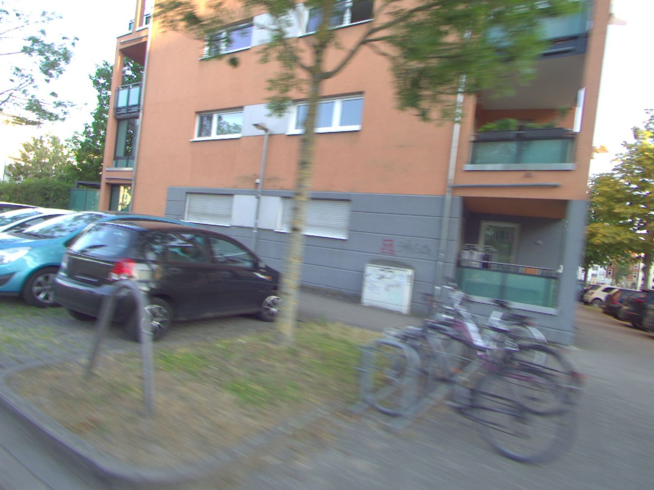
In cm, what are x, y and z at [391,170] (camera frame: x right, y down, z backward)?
(162, -181, -1013)

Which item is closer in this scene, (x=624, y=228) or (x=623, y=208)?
(x=624, y=228)

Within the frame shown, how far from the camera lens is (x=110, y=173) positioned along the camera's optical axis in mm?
17653

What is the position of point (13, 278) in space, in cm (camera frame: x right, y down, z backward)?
(-453, 47, -596)

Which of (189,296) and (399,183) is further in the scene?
(399,183)

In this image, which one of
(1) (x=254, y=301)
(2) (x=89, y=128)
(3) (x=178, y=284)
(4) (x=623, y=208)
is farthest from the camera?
(2) (x=89, y=128)

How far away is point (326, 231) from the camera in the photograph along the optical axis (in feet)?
37.0

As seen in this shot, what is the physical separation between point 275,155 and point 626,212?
16.6 metres

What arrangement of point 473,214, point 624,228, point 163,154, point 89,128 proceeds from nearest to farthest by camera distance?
point 473,214, point 163,154, point 624,228, point 89,128

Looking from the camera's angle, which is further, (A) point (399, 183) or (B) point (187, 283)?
(A) point (399, 183)

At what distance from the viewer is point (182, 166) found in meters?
14.9

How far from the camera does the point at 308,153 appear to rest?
4741 millimetres

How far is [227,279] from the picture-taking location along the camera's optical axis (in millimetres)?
6139

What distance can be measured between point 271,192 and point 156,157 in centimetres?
621

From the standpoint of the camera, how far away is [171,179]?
49.8ft

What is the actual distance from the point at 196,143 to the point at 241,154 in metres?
2.35

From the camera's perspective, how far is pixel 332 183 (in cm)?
1113

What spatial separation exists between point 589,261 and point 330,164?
3129cm

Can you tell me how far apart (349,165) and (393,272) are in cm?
319

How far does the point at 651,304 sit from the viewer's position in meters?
11.5

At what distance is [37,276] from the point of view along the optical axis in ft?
20.3

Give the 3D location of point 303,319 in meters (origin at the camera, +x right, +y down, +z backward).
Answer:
(-0.42, 1.31, -7.26)

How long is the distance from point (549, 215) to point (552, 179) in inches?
101
